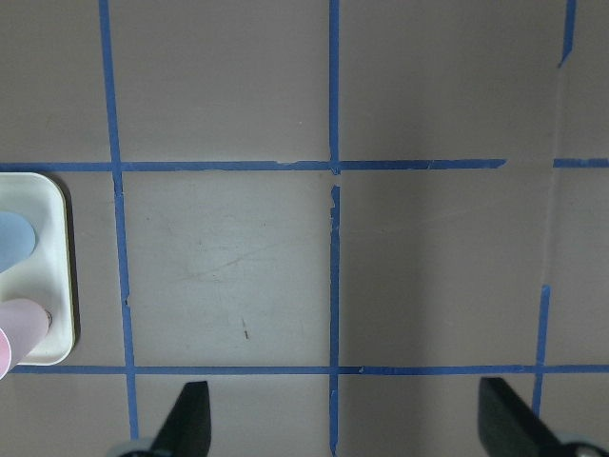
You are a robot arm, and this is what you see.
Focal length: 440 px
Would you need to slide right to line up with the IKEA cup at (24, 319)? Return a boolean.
false
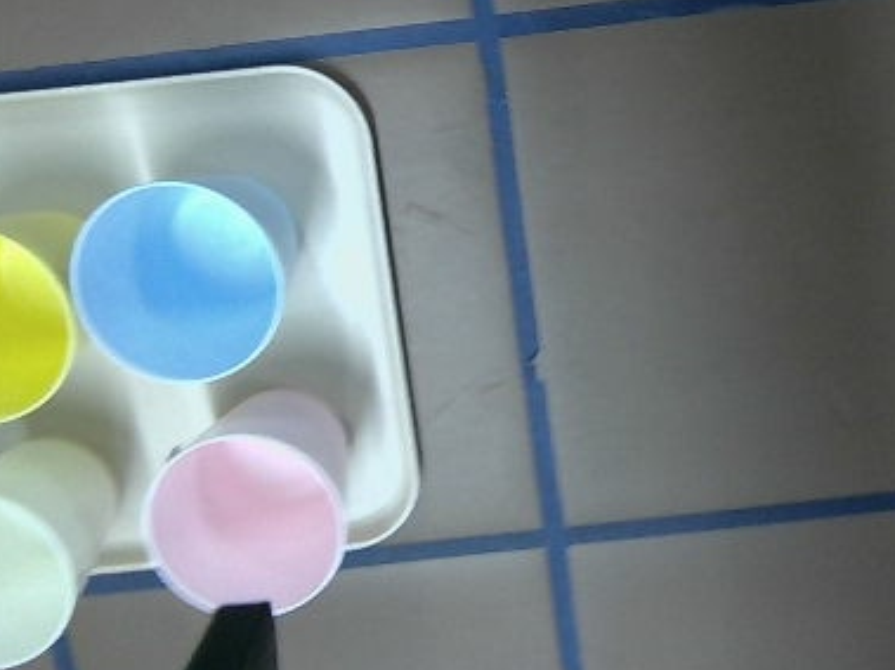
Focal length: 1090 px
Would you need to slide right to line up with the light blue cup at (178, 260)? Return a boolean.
false
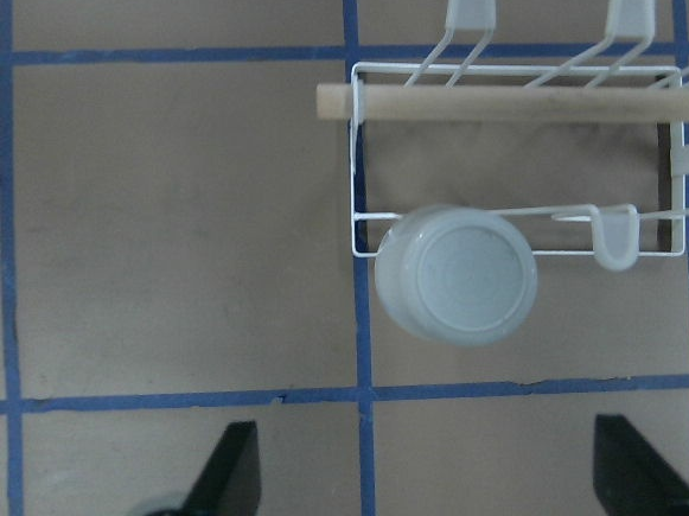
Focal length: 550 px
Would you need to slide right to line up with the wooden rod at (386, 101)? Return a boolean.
false
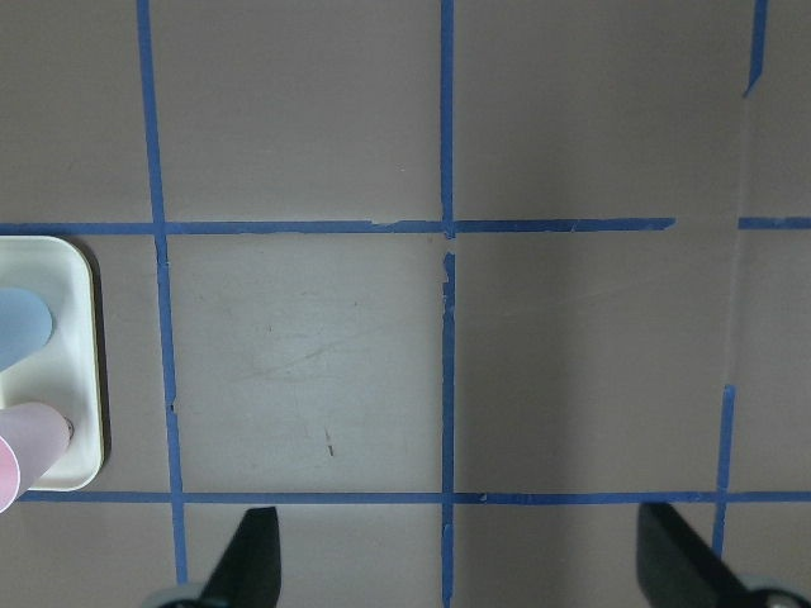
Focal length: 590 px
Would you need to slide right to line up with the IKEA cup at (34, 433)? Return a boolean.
false
